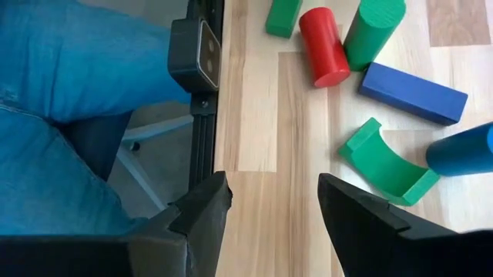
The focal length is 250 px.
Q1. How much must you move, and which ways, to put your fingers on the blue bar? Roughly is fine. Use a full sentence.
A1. To touch the blue bar, the robot must shift its gripper 12 cm to the right, 2 cm up and 10 cm forward.

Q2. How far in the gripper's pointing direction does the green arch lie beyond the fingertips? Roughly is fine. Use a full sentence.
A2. Depth-wise, along the approach, the green arch lies in front of the fingers by 8 cm.

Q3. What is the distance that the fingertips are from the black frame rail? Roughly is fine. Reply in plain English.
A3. Straight-line range from the fingertips to the black frame rail: 14 cm.

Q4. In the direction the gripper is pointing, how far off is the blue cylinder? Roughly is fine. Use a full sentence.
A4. The along-axis distance from the fingertips to the blue cylinder works out to 5 cm.

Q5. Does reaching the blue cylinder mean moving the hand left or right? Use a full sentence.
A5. Compared with the jaws, the blue cylinder is off to the right.

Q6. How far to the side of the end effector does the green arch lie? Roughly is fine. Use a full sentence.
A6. Taken left-right from the claw, the green arch is located 9 cm to the right.

